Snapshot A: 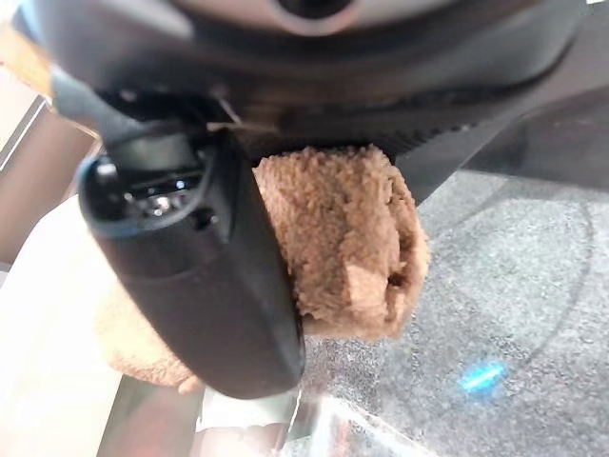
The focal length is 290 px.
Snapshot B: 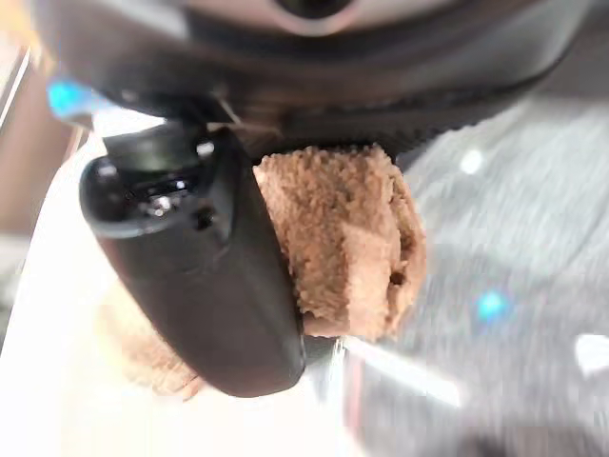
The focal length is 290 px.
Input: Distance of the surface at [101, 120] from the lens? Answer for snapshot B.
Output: About 5.4 centimetres.
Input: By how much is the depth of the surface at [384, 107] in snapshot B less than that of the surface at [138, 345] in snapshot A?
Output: 5.8 centimetres.
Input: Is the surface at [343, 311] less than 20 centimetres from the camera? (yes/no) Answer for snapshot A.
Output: Yes.
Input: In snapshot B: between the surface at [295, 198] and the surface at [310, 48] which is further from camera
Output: The surface at [295, 198].
